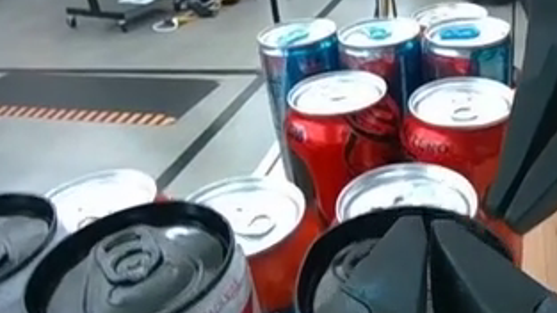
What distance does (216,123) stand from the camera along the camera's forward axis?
2.702m

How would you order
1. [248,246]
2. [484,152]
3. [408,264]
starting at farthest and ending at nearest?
1. [484,152]
2. [248,246]
3. [408,264]

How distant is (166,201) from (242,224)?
0.158 feet

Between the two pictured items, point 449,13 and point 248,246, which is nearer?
point 248,246

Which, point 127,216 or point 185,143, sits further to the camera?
point 185,143

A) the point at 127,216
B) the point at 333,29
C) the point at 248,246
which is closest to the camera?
the point at 127,216

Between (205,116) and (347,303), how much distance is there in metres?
2.732

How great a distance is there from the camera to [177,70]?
3328 mm

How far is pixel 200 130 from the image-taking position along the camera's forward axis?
104.59 inches

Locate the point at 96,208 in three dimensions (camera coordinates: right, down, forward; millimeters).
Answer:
(-74, 22, 256)

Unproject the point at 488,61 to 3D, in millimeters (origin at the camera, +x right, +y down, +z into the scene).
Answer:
(121, -55, 317)

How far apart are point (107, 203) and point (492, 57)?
21.6 centimetres

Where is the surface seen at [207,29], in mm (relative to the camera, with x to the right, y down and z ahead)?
(-450, -834, 3887)

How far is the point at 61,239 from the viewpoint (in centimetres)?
17.6

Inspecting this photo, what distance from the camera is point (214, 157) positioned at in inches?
95.51

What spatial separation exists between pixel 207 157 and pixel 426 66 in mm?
2131

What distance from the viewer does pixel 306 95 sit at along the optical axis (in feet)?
1.039

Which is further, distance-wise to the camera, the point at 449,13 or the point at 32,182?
the point at 32,182

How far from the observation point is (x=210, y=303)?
148 mm

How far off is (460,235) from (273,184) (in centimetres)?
15.6

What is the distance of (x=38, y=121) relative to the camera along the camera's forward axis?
3.012 m

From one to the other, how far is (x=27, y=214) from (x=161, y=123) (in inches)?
103.96

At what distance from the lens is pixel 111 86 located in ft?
10.791
